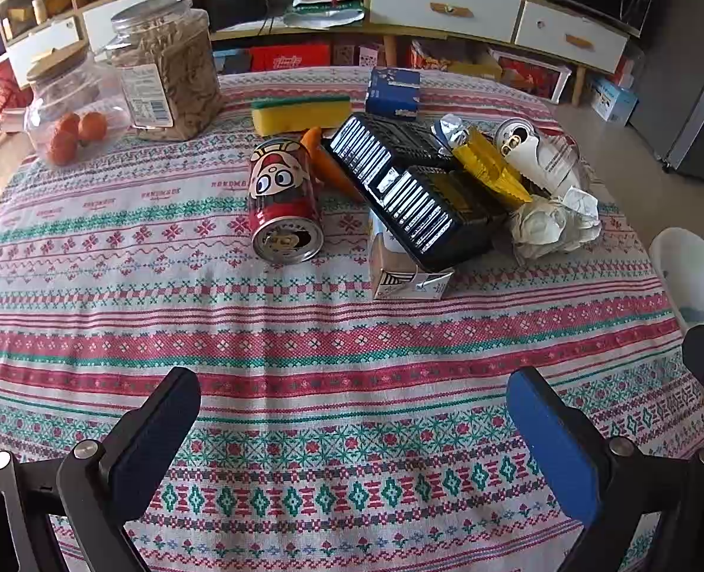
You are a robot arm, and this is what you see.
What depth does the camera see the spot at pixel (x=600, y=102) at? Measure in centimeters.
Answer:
Roughly 112.1 cm.
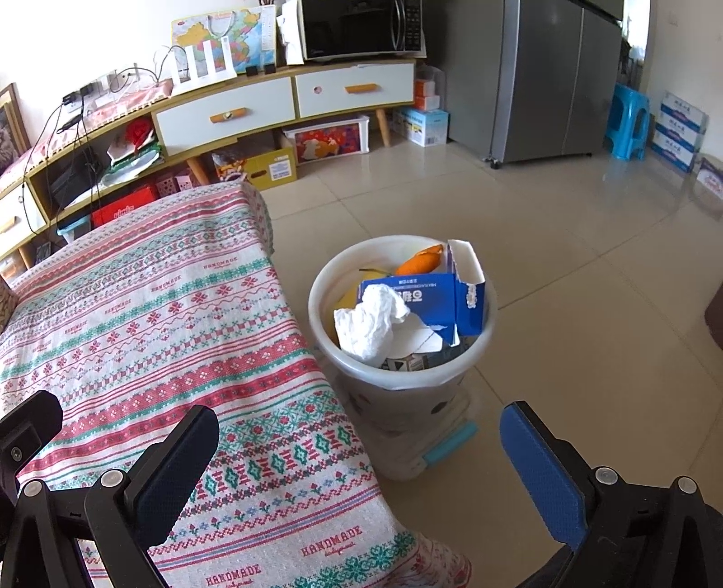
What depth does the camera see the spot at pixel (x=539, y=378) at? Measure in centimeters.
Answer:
Roughly 60.2 cm.
